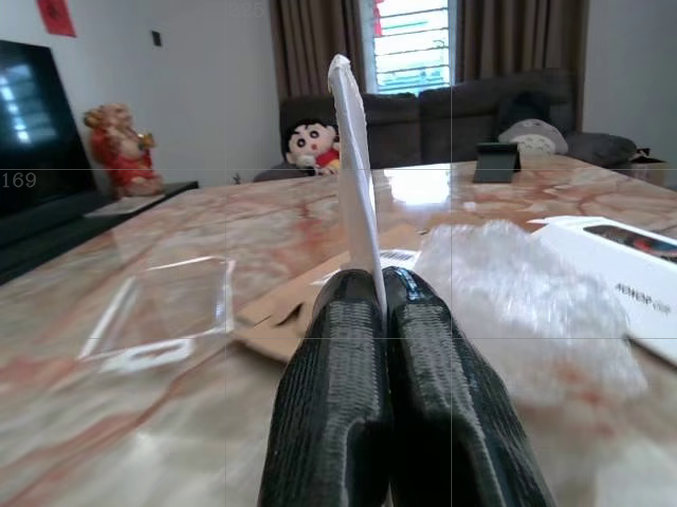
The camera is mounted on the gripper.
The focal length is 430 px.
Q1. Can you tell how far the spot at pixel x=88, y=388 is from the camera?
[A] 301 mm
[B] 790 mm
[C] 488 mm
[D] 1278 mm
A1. [A]

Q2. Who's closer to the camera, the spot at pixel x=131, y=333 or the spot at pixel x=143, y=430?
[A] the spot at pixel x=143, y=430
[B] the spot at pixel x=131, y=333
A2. [A]

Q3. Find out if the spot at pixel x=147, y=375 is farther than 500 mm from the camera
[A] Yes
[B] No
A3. [B]

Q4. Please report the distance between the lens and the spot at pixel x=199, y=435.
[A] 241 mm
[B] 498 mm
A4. [A]

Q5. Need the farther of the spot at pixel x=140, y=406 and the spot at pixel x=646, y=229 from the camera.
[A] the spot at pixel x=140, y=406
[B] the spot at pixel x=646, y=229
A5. [B]

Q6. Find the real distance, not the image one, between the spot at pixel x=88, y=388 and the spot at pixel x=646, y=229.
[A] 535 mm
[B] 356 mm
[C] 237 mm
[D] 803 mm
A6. [A]

